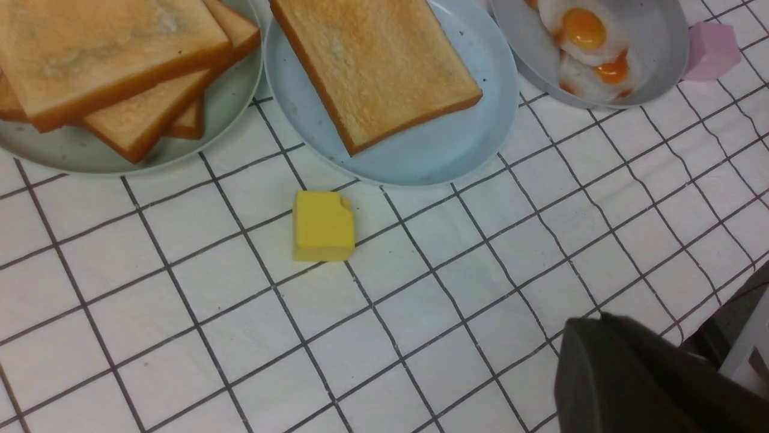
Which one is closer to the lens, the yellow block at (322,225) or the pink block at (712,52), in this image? the yellow block
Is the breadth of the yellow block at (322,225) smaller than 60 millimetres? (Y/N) Y
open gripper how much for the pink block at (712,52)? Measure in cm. approximately 4.2 centimetres
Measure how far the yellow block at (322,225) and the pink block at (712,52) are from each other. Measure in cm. approximately 36.5 centimetres
